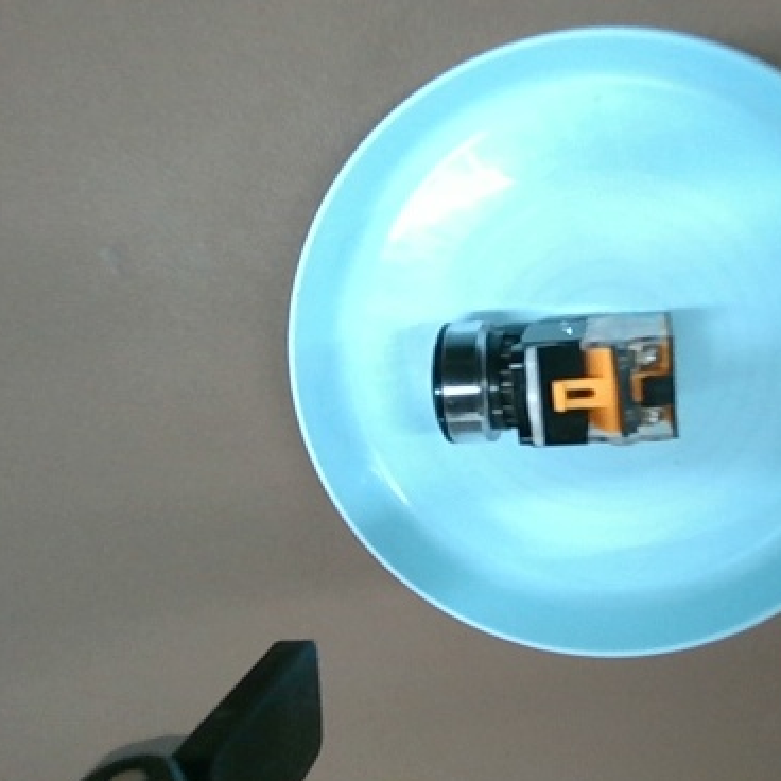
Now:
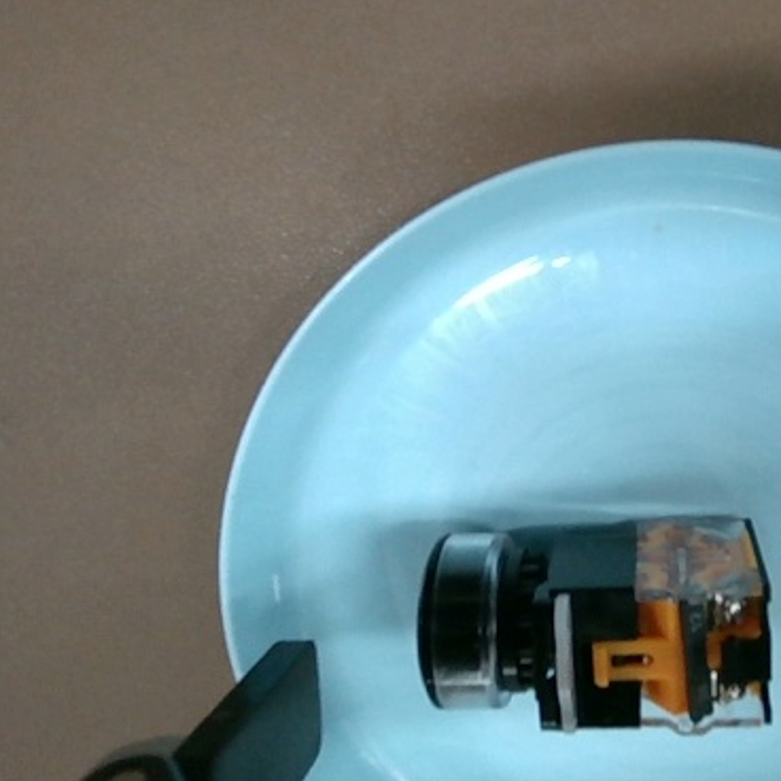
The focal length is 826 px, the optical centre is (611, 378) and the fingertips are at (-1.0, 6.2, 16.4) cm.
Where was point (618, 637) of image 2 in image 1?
[570, 376]
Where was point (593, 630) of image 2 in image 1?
[553, 372]
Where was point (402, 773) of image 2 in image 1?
[424, 511]
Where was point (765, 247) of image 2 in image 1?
[675, 110]
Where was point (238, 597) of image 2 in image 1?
[304, 374]
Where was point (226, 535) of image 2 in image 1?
[294, 327]
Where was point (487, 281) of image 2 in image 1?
[473, 141]
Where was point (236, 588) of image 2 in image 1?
[302, 368]
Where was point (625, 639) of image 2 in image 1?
[575, 378]
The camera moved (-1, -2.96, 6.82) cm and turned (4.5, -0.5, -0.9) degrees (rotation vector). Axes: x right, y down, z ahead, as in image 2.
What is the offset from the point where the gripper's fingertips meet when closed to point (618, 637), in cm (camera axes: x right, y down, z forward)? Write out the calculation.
Match in image 1: (570, 376)
Lens distortion: small
Corrected for the turn = (570, 376) rotated by (-4.5, 0.5, 0.9) degrees = (577, 440)
Parallax in y = 440 - 637 = -197 px
Pixels from centre = 440 - 378 = 62 px
Depth = (focal length × move down - pixels from centre × move ahead) / parallax = (826 × (-2.96) - 62 × 6.82) / (-197) = (-2444.96 - 422.84) / (-197) = -2867.8 / (-197) = 14.6 cm
Right of the camera = (x - centre x) × depth / focal length = (618 - 611) × 14.6 / 826 = 0.1 cm
Down from the camera = (y - centre y) × depth / focal length = (637 - 378) × 14.6 / 826 = 4.6 cm
From the fingertips = (right, down, depth) - fingertips = (0.1, 4.6, 14.6) - (-1.0, 6.2, 16.4) = (1.1, -1.6, -1.8) cm
Between the fingers? maybe
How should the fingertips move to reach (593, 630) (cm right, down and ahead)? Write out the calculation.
Match in image 1: (553, 372)
Lens distortion: small
Corrected for the turn = (553, 372) rotated by (-4.5, 0.5, 0.9) degrees = (560, 436)
Parallax in y = 436 - 630 = -194 px
Pixels from centre = 436 - 378 = 58 px
Depth = (focal length × move down - pixels from centre × move ahead) / parallax = (826 × (-2.96) - 58 × 6.82) / (-194) = (-2444.96 - 395.56) / (-194) = -2840.52 / (-194) = 14.6 cm
Right of the camera = (x - centre x) × depth / focal length = (593 - 611) × 14.6 / 826 = -0.3 cm
Down from the camera = (y - centre y) × depth / focal length = (630 - 378) × 14.6 / 826 = 4.5 cm
From the fingertips = (right, down, depth) - fingertips = (-0.3, 4.5, 14.6) - (-1.0, 6.2, 16.4) = (0.7, -1.7, -1.8) cm
Between the fingers? no
